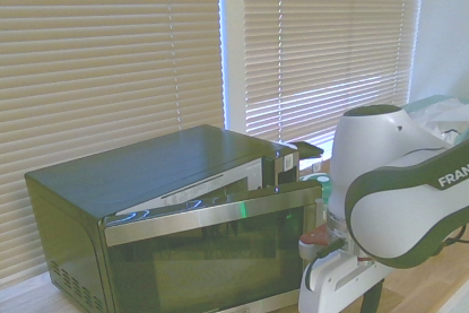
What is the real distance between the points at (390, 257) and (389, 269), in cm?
23.8
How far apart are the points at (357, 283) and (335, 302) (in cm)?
4.8
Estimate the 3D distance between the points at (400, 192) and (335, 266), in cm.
16.9
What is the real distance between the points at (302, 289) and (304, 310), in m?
0.03
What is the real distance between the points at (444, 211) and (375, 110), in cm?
16.5
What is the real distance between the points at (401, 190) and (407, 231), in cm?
3.6
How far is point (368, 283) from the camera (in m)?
0.61
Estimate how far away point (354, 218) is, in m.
0.43
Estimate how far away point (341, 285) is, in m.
0.56
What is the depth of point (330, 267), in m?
0.54
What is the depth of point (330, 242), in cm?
57.7
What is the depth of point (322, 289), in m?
0.53
